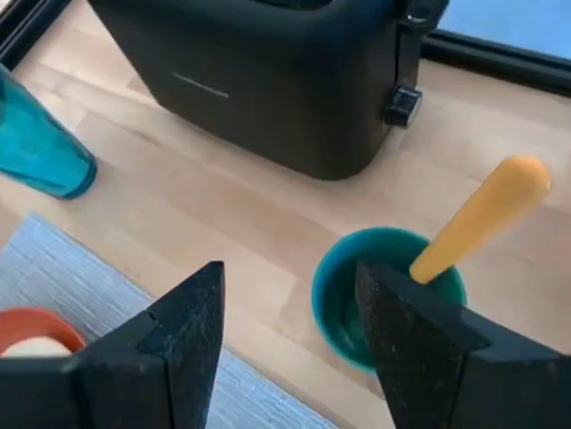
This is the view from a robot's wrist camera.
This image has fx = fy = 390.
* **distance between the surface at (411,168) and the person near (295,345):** not found
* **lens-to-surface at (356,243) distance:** 22.8 centimetres
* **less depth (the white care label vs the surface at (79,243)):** white care label not found
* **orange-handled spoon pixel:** (482,221)
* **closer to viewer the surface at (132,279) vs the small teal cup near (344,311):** the small teal cup near (344,311)
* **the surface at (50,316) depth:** 32.5 centimetres
